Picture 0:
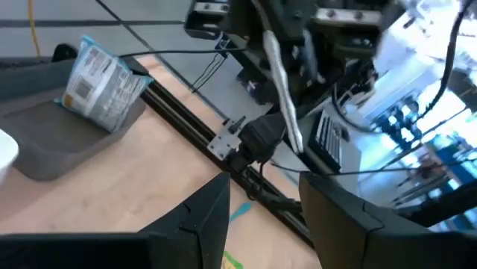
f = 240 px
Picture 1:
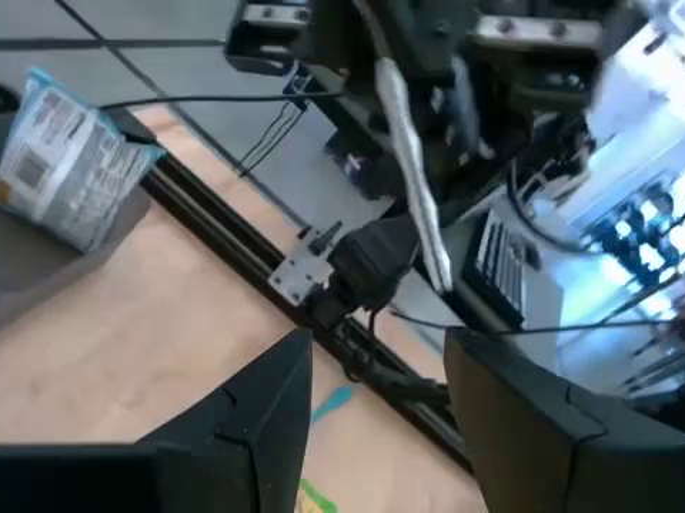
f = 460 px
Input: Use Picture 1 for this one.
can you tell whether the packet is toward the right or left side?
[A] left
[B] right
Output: A
